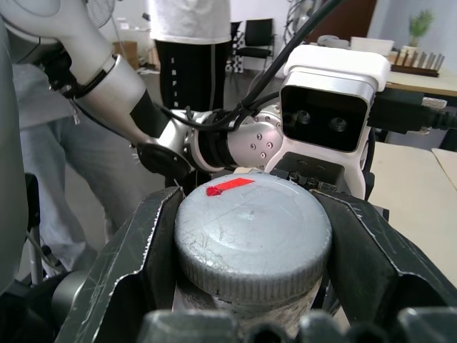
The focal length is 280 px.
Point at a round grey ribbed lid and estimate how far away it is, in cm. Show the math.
Pixel: (250, 236)
Edge pixels: (175, 238), (330, 238)
Span in the image = 330 − 175 = 155 px
Real span ≈ 4.3 cm
Distance = focal length × real span ÷ span in the image = 280 × 4.3 ÷ 155 = 7.8 cm
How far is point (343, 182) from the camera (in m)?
0.153
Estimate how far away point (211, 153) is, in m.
0.301
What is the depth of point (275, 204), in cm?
8.7
